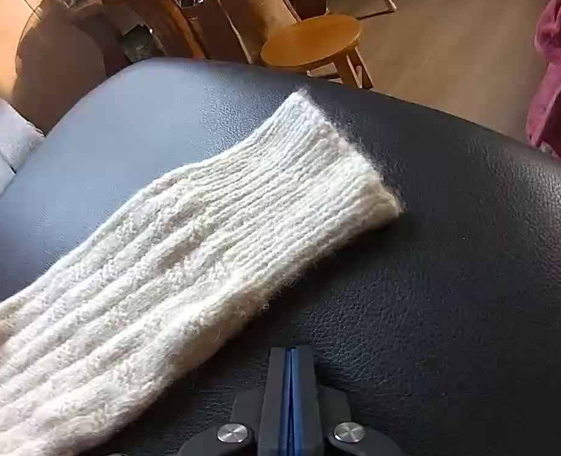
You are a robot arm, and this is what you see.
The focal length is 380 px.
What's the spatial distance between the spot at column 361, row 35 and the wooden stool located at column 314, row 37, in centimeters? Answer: 11.6
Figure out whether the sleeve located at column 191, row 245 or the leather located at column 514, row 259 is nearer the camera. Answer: leather
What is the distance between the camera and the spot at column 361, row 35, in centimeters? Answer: 76.0
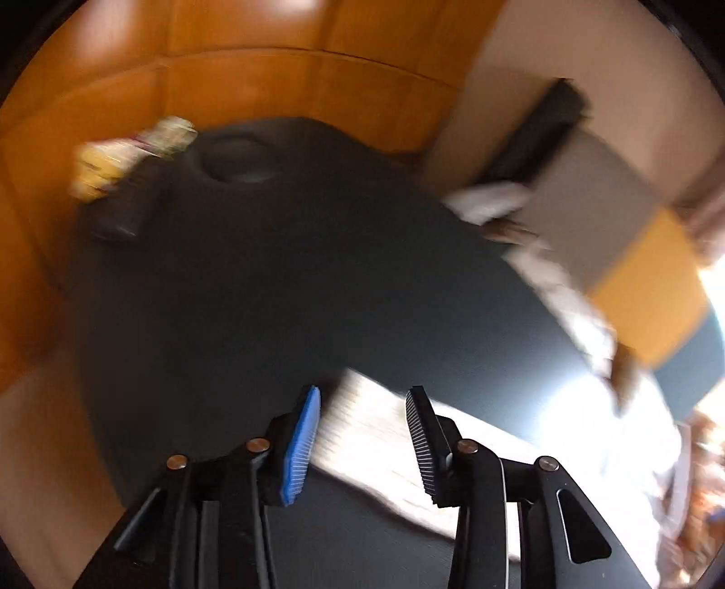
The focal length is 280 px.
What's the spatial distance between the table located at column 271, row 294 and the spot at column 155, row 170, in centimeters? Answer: 27.8
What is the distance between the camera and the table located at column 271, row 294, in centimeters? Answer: 24.0
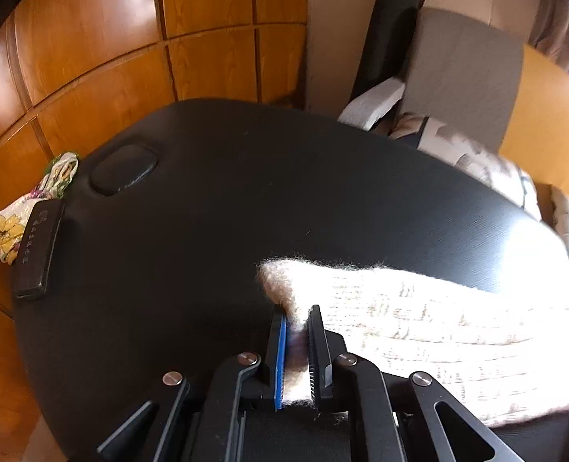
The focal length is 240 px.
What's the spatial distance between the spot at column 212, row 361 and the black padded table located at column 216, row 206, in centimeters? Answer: 14.0
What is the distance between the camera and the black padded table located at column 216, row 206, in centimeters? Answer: 22.4
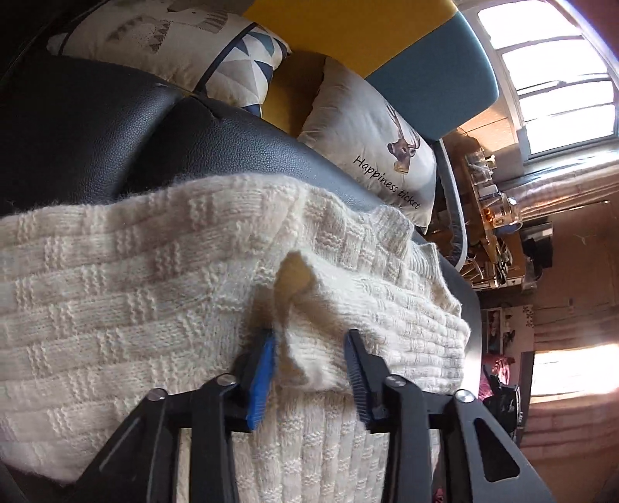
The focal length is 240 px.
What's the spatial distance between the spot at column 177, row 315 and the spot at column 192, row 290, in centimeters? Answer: 1.4
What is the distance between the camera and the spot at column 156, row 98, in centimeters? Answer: 11.2
